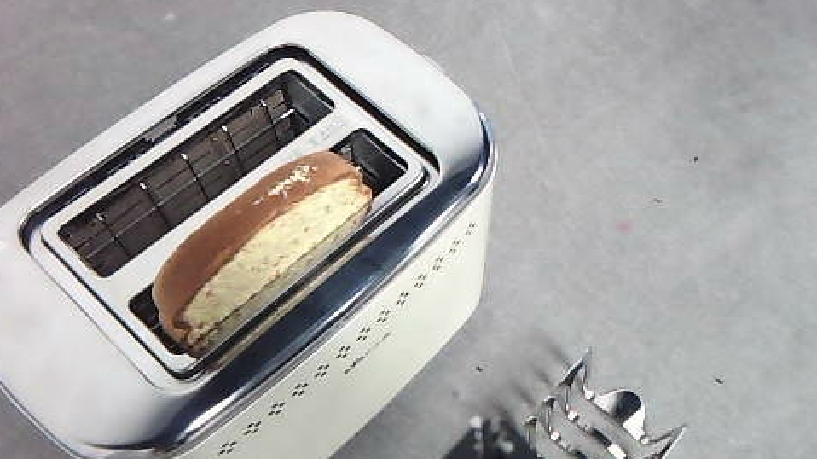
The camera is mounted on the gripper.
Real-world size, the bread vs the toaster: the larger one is the toaster.
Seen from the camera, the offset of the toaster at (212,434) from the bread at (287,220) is 1.4in left, 3.5in down and 0.6in forward.
